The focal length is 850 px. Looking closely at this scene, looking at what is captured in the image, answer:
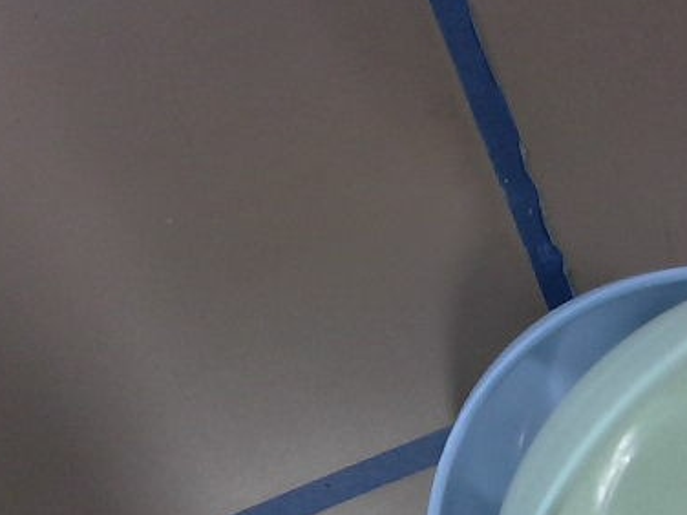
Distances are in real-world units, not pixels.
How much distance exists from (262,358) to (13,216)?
3.21 inches

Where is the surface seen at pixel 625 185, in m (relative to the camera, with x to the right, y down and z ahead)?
(0.082, -0.021, 0.243)

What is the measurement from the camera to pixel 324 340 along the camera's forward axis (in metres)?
0.254

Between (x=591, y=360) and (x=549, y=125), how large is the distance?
0.069m

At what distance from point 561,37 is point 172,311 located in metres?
0.137

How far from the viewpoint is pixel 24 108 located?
0.250m

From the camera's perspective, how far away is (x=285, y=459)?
0.260 metres

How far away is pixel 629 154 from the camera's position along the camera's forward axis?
242mm

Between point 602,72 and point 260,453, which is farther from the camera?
point 260,453

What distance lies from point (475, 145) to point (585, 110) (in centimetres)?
3.3

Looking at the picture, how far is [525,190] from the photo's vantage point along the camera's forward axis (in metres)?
0.245

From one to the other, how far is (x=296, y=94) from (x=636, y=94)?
0.316 ft

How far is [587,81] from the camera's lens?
24.0 centimetres

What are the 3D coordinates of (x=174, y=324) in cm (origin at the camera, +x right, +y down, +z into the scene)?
(-5.0, 2.0, 25.6)

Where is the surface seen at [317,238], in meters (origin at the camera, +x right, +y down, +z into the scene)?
(-0.008, -0.006, 0.250)

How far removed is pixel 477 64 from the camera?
24.1cm

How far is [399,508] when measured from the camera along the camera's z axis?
261mm

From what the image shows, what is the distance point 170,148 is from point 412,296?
0.081 metres

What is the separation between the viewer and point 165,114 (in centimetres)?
24.8
